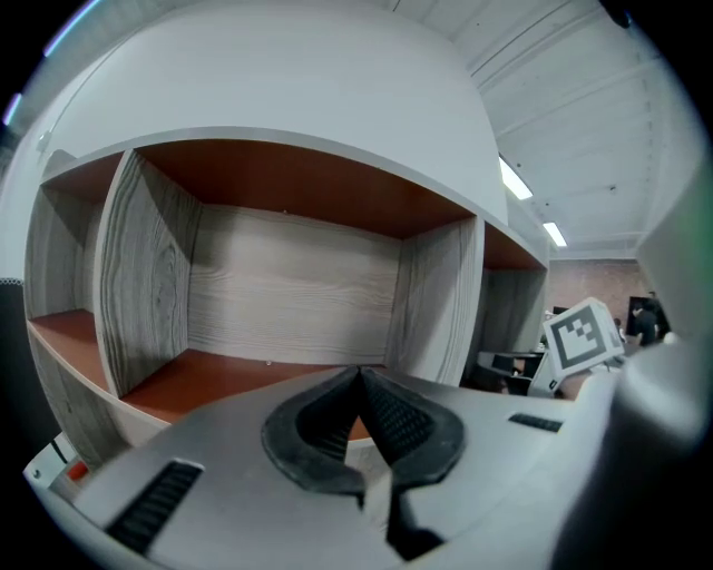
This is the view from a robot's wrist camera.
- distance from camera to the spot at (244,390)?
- 13.9 centimeters
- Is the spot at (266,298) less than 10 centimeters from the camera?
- no
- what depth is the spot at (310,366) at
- 21.6 centimeters
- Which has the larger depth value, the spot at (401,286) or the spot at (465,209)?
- the spot at (401,286)
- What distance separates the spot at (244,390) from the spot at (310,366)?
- 9.3 centimeters
